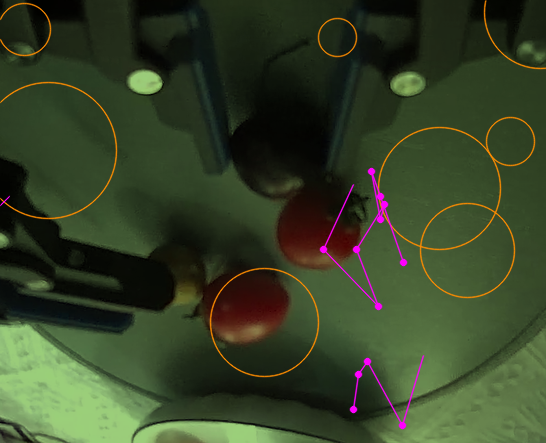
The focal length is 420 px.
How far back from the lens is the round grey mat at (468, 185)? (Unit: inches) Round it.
5 inches

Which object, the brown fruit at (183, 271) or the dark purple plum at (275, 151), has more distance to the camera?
the brown fruit

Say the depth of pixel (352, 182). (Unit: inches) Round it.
6 inches

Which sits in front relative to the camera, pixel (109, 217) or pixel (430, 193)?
pixel (430, 193)

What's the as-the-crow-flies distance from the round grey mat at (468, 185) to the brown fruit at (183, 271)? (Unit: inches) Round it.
4 inches

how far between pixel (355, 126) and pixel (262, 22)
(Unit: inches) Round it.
2 inches

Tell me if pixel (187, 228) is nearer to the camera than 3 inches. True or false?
false

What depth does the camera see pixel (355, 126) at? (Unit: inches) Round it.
4 inches

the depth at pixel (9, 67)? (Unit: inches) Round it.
5 inches

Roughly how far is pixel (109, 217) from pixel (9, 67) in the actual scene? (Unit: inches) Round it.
3 inches

